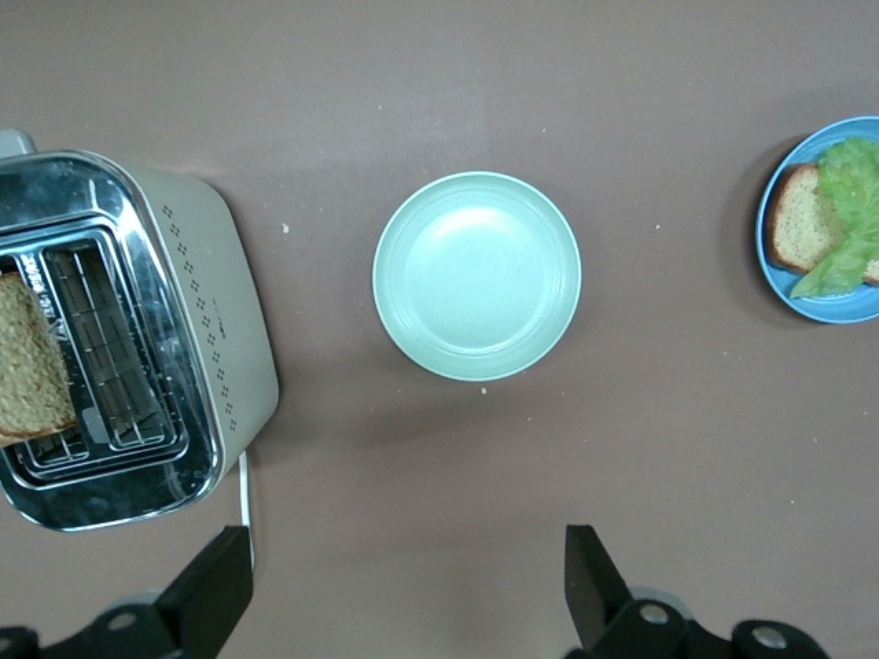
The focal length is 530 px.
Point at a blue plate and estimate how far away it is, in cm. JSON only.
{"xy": [477, 257], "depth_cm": 52.0}
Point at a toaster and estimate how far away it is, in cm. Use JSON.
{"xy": [127, 253], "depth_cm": 33.3}
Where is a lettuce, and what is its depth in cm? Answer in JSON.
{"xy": [849, 164], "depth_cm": 49.5}
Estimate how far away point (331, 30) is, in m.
0.48
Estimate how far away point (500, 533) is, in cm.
58.4
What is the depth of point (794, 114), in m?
0.51
